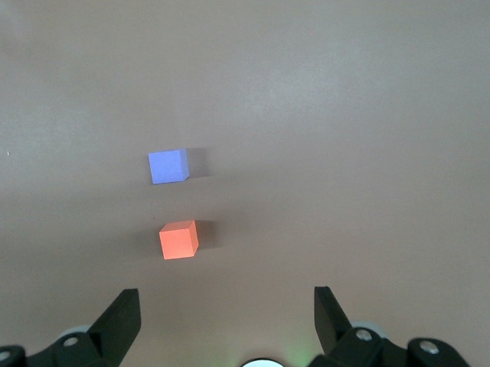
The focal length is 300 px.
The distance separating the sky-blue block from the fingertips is 43.2 cm.
